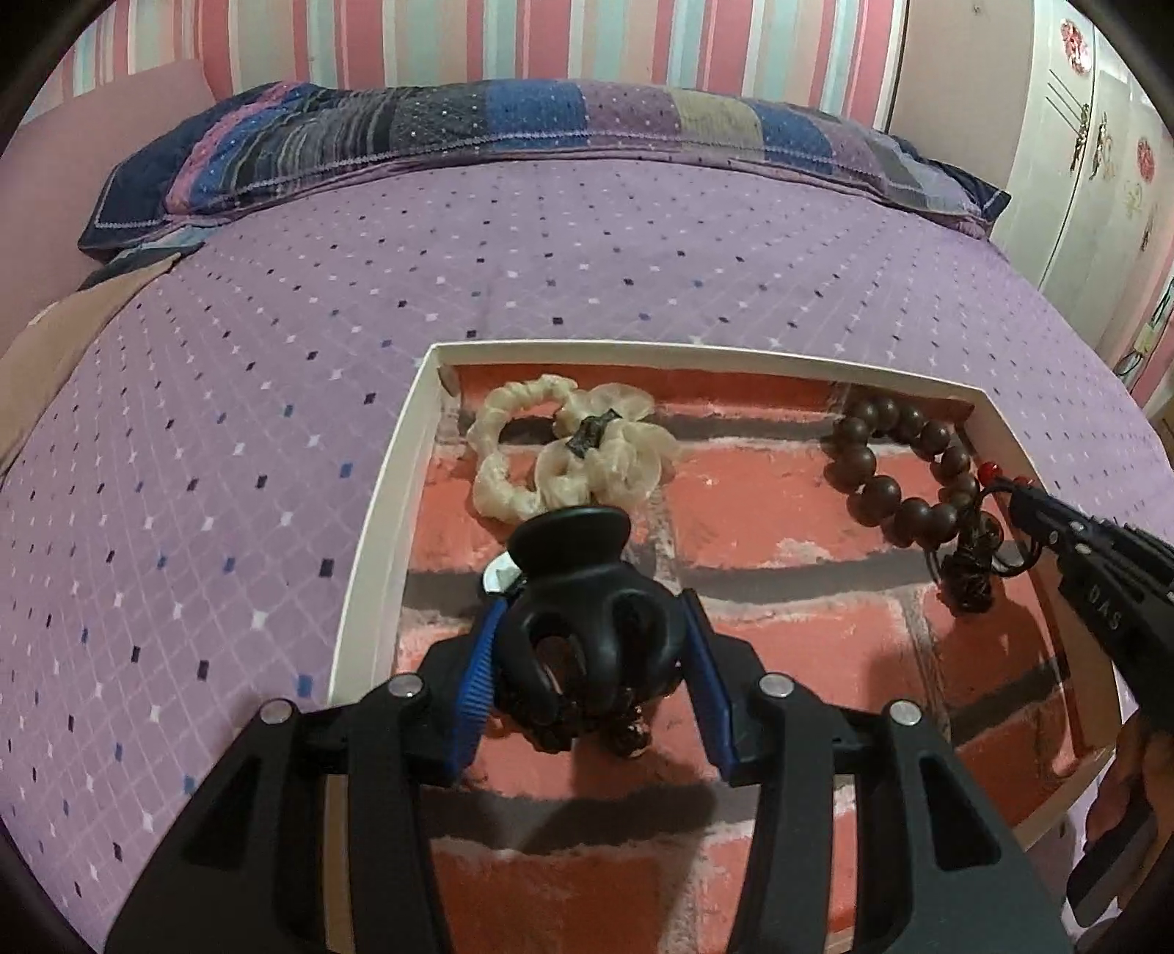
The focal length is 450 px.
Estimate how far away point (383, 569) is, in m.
0.138
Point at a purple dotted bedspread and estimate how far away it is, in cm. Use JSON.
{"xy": [218, 624], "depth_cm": 13.5}
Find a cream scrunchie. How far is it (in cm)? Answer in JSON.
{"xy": [617, 475], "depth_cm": 15.9}
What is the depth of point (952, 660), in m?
0.136
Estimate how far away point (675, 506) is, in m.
0.181
